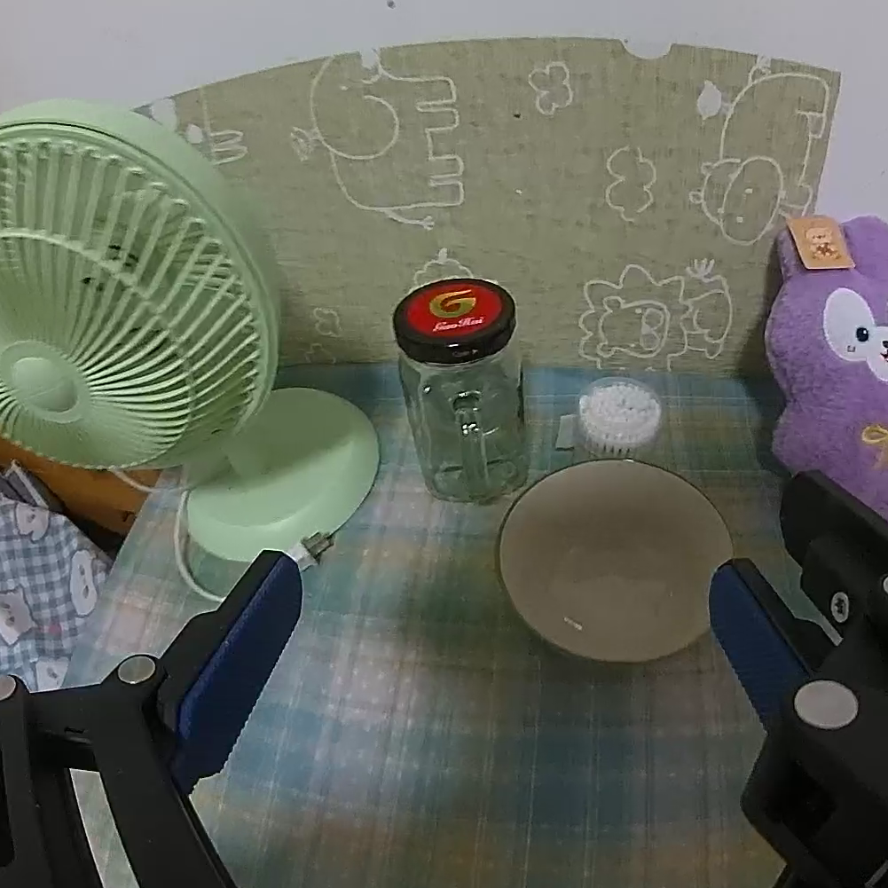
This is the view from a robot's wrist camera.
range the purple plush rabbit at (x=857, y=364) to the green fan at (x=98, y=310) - 411mm
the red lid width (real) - 69mm
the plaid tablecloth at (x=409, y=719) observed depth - 271mm
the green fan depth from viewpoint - 164mm
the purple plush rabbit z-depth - 304mm
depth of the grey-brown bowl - 307mm
